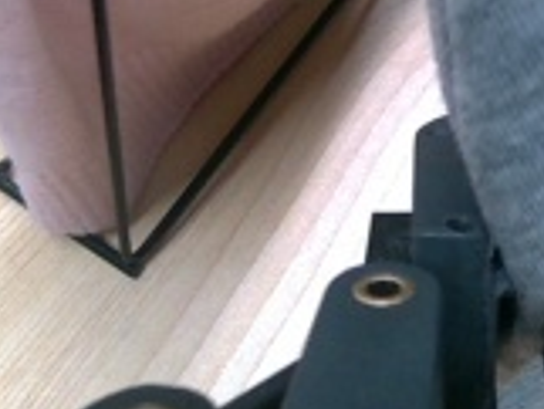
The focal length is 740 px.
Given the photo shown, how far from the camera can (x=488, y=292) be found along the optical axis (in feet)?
0.256

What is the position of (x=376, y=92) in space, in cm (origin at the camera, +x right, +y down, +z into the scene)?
(3.7, -3.9, 25.7)

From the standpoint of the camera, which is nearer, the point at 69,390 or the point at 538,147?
the point at 538,147

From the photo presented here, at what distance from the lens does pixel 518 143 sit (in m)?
0.077

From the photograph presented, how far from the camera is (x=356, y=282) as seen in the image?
7.4cm

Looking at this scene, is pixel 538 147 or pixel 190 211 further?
pixel 190 211

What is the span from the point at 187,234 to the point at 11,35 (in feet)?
0.319

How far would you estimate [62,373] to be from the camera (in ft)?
0.810

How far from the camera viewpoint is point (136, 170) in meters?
0.251

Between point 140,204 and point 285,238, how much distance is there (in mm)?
52

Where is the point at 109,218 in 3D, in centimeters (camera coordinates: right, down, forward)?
(-4.9, 0.4, 24.7)

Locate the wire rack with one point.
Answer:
(96, 49)

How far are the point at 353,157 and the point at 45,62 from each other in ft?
0.344

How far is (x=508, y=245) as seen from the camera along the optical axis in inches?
3.21

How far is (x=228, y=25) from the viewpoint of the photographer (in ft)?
0.800

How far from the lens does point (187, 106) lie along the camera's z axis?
0.865ft

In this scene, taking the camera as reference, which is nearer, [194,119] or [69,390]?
[69,390]

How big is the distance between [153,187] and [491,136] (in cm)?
19.6
